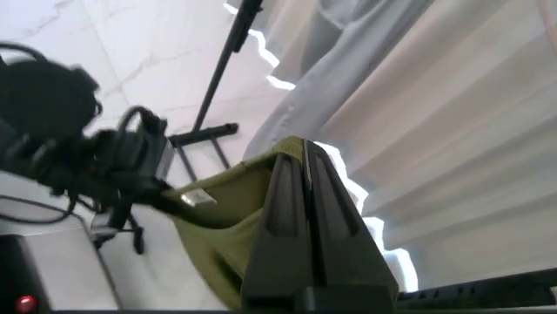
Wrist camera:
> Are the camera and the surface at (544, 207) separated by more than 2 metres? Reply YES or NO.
NO
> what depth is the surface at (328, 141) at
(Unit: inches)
It's 54.9 inches away.
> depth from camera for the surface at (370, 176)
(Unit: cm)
Depth: 125.9 centimetres.
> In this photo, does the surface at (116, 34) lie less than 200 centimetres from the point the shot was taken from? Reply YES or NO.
YES
